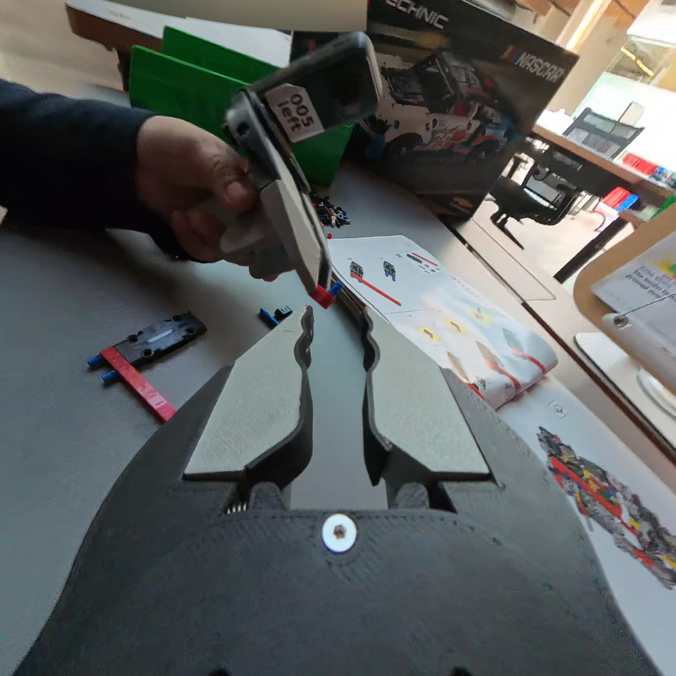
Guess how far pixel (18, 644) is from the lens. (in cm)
11.0 cm
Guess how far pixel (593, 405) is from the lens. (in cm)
32.2 cm
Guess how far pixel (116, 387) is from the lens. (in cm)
18.1 cm
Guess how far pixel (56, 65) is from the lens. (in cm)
220.3 cm
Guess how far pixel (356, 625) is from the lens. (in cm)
4.0 cm
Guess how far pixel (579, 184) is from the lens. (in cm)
143.4 cm
